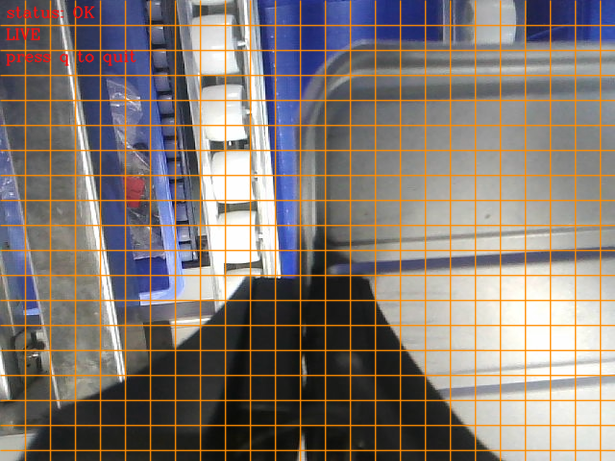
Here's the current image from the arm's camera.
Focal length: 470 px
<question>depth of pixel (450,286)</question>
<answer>approx. 5.0 inches</answer>
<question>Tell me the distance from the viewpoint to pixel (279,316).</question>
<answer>approx. 3.8 inches</answer>
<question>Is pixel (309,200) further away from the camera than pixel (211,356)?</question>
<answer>yes</answer>
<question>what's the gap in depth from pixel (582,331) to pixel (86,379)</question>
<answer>approx. 4.3 inches</answer>
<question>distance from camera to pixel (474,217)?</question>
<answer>approx. 4.8 inches</answer>
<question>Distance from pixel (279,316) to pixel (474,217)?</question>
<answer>approx. 2.3 inches</answer>
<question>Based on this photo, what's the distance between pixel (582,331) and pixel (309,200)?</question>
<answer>approx. 3.5 inches</answer>
